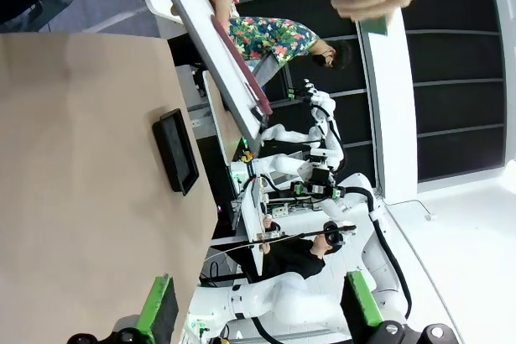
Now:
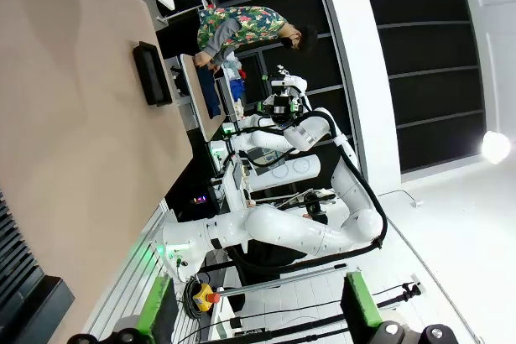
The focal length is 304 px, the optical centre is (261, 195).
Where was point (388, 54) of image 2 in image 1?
[414, 61]
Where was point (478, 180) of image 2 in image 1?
[494, 197]
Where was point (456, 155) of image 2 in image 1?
[474, 168]
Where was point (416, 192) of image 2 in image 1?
[431, 204]
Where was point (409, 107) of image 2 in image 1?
[431, 116]
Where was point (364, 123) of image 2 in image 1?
[385, 131]
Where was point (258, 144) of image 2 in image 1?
[281, 170]
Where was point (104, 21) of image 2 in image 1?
[114, 106]
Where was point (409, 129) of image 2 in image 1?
[429, 139]
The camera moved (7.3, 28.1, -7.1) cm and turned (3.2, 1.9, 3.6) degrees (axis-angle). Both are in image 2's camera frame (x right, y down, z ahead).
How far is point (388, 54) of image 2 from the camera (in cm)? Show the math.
In image 1: (414, 61)
Lens distortion: too large to triangulate
Depth by eye: about 427.5 cm
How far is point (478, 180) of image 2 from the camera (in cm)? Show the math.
In image 1: (494, 197)
Lens distortion: too large to triangulate
Depth by eye: about 426.6 cm
